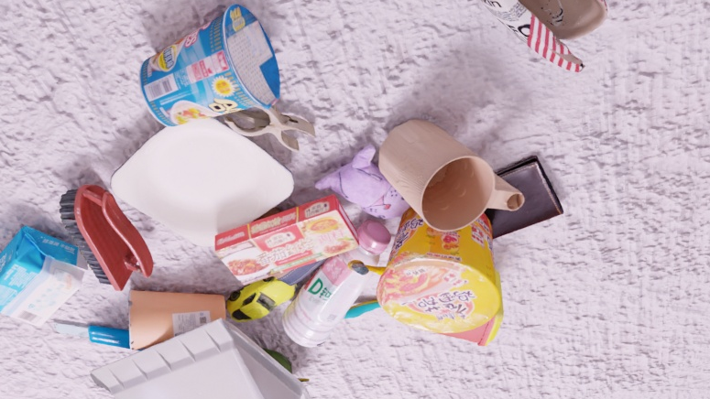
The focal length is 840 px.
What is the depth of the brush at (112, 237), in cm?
96.8
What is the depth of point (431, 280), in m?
0.92
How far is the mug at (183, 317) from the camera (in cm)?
109.0
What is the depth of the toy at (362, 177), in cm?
94.1
